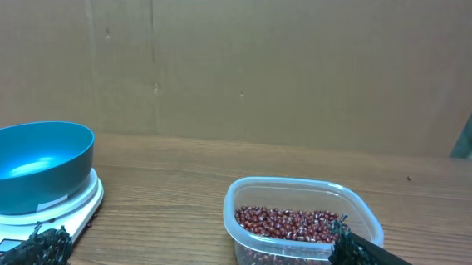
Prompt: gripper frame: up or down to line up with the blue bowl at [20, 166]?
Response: For pointing at the blue bowl at [20, 166], the required vertical shift in the gripper's frame is down.

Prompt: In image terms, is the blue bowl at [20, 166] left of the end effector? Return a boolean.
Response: true

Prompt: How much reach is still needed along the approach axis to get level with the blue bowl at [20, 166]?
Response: Along the tool axis, the blue bowl at [20, 166] sits beyond the tool tip by 0.28 metres.

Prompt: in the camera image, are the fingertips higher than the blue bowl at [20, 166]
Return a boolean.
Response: False.

